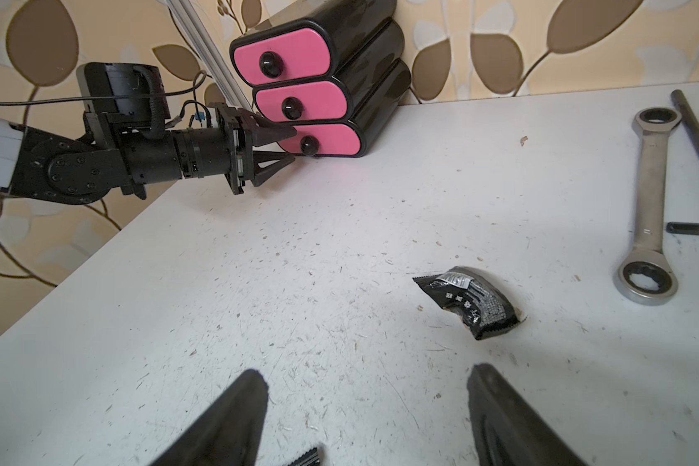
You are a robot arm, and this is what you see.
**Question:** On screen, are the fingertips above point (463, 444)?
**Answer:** yes

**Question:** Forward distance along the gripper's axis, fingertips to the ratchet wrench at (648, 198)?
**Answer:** 17 cm

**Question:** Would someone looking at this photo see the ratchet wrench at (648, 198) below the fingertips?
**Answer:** no

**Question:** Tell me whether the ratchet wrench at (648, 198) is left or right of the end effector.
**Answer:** right

